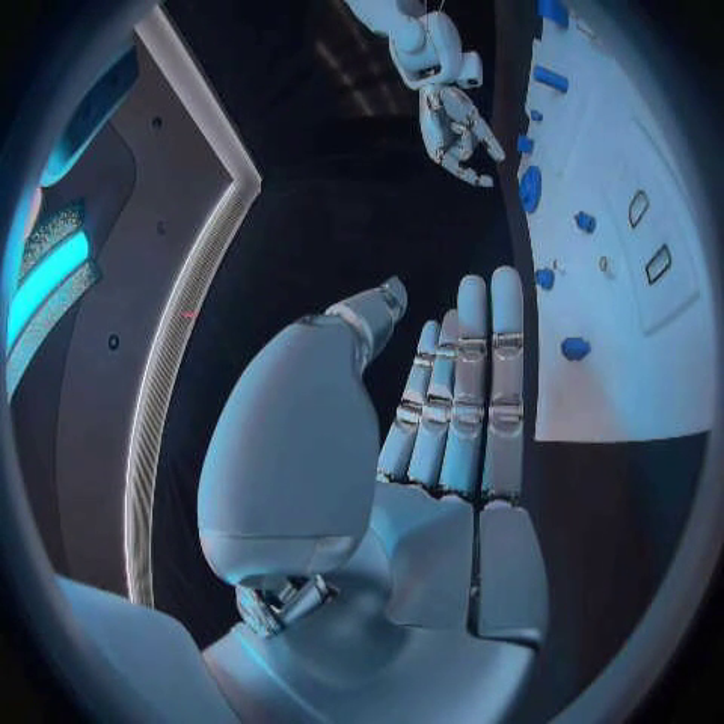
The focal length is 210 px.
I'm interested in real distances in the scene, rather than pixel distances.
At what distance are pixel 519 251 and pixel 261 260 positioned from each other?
4.174 feet

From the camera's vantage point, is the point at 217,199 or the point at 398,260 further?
the point at 217,199

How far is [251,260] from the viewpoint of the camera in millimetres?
1139

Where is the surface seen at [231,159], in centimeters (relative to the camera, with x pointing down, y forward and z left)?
(-141.2, 120.9, 117.7)

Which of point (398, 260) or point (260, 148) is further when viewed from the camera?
point (260, 148)

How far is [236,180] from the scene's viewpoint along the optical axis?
1.278m

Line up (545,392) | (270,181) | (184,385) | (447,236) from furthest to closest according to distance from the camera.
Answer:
(270,181), (184,385), (447,236), (545,392)

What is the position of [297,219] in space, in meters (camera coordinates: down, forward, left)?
(-0.699, 1.100, 0.421)

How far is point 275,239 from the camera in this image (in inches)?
43.98

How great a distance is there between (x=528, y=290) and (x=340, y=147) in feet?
5.111

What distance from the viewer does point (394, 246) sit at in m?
0.822

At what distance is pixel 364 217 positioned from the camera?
92.1 cm

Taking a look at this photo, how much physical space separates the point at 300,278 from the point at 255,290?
0.321m

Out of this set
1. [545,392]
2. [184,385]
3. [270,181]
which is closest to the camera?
[545,392]

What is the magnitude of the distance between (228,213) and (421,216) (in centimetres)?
149.4

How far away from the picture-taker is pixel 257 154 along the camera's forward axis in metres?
1.373

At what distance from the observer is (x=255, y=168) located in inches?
55.99

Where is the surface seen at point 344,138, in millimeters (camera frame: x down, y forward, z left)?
(-1287, 1129, 156)

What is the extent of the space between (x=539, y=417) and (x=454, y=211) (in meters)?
0.824

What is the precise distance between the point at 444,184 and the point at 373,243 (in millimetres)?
431

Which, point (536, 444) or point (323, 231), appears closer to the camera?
point (536, 444)

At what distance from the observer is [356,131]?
1081 millimetres

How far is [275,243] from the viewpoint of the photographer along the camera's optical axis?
3.617 ft
